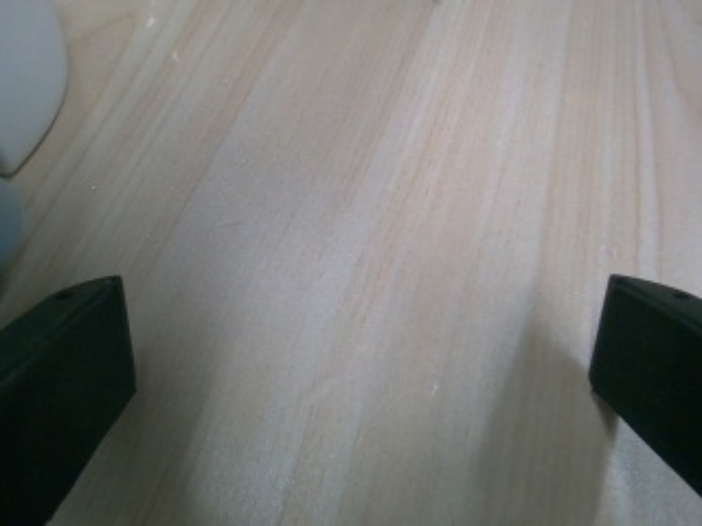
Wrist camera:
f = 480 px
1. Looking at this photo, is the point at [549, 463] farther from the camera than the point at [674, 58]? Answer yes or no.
no
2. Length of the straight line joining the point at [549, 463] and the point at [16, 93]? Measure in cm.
13.6 centimeters
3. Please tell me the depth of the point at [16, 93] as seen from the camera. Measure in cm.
10.1 centimeters
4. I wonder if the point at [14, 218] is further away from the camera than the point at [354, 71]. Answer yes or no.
no
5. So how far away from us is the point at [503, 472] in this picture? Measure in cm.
9.0 centimeters
